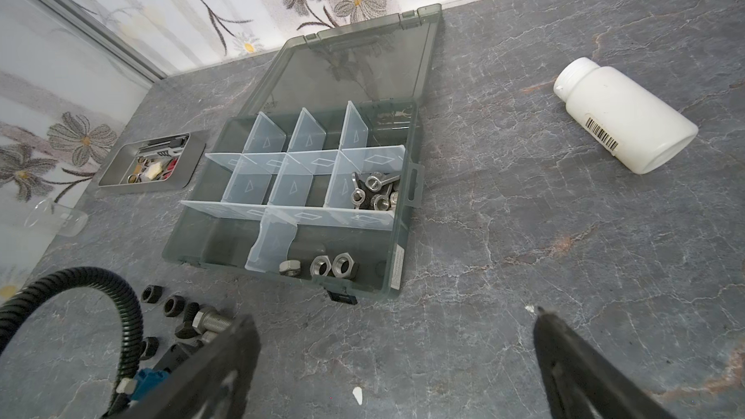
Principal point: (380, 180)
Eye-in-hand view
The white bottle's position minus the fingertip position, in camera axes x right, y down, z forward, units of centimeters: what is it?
(18.8, -9.0, 13.2)
